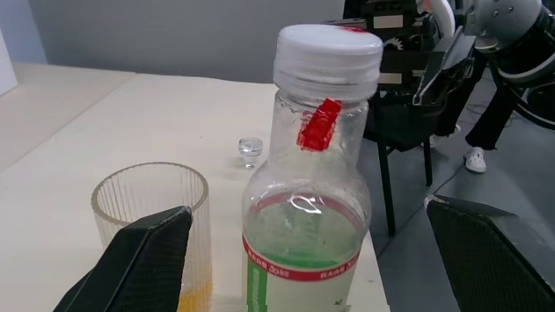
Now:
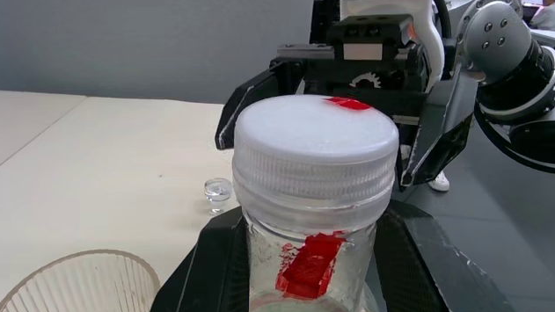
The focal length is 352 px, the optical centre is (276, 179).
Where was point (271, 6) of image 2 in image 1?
out of view
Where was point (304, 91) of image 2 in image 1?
hidden
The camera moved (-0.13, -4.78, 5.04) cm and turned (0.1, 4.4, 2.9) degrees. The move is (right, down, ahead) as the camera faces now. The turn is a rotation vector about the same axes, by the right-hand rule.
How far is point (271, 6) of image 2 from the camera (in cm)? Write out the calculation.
Match in image 1: out of view, so can't triangulate
Estimated depth ≈ 58.7 cm
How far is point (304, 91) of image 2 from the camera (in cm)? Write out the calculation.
Match in image 1: hidden, so can't triangulate
Estimated depth ≈ 19.4 cm
